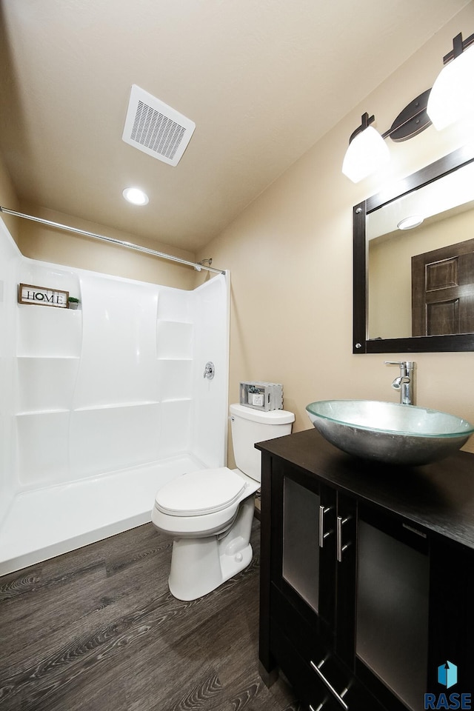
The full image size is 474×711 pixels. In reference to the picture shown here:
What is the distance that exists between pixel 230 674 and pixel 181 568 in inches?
15.5

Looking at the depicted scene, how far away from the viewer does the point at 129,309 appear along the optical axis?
2.33 meters

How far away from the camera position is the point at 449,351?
0.83m

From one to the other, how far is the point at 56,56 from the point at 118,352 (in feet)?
5.86

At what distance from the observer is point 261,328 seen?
5.59ft

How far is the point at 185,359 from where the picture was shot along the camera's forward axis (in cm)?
265

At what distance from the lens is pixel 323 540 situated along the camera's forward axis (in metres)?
0.64

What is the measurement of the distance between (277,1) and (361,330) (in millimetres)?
1181

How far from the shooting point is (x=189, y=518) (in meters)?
1.11

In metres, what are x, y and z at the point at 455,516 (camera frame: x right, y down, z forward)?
(0.43, 0.32, 0.48)

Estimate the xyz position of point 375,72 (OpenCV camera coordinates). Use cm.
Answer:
(57, -117, 101)

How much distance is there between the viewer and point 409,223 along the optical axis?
953 millimetres

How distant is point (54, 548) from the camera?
1.39m

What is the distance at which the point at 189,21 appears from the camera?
0.88 metres

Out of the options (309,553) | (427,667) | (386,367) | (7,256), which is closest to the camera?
(427,667)

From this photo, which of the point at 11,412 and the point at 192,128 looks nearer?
the point at 192,128

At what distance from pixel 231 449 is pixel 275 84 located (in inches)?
85.9

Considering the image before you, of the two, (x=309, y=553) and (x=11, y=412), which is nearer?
(x=309, y=553)

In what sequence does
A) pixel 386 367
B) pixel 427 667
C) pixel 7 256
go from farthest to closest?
pixel 7 256 → pixel 386 367 → pixel 427 667

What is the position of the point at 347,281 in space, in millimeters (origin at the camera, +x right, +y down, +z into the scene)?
(525, -349, 1163)

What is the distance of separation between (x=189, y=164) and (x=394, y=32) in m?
1.04

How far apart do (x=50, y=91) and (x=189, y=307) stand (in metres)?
1.74

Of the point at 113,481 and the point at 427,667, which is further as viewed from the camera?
the point at 113,481
